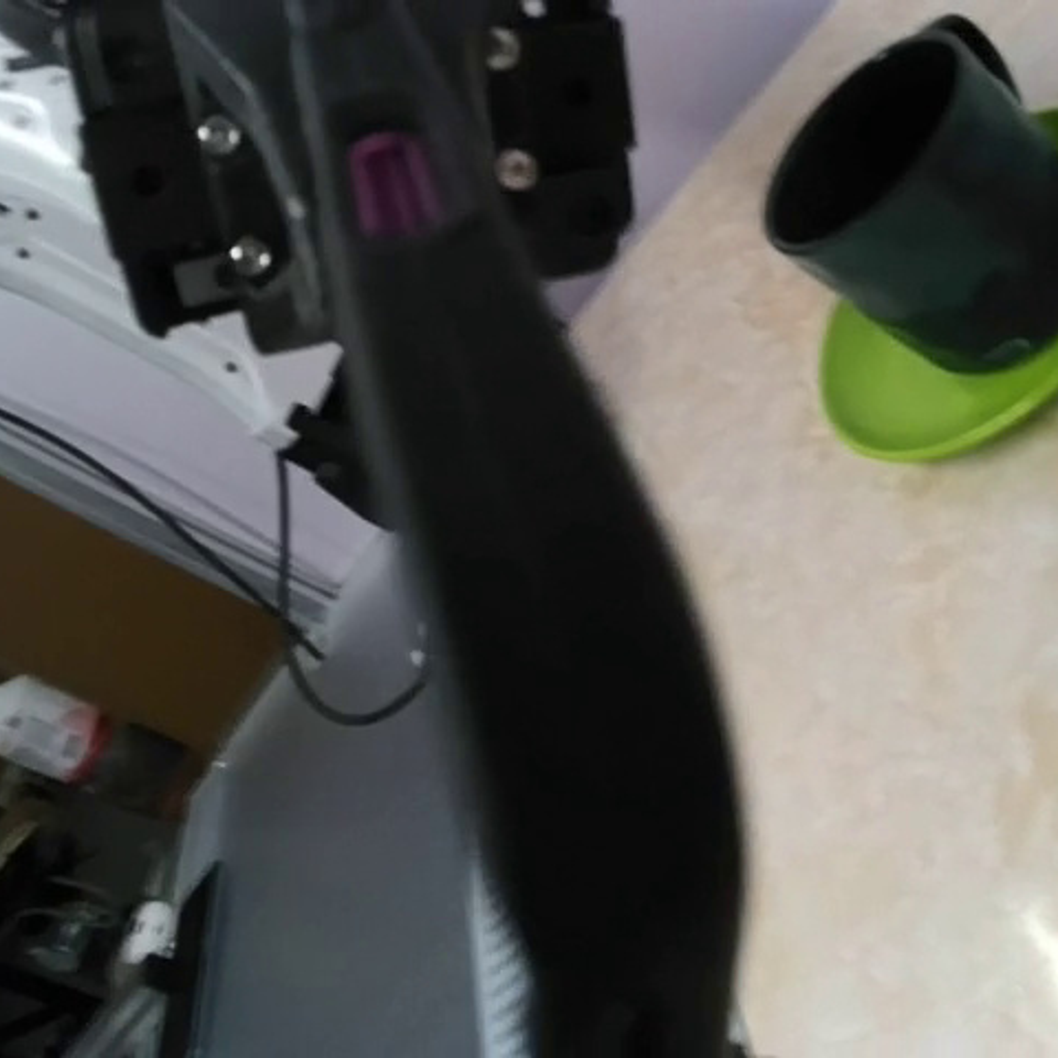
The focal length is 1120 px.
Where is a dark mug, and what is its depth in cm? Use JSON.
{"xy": [922, 192], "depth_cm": 31.0}
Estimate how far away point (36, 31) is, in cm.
26.5
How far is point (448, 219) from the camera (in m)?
0.067
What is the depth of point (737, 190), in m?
0.632
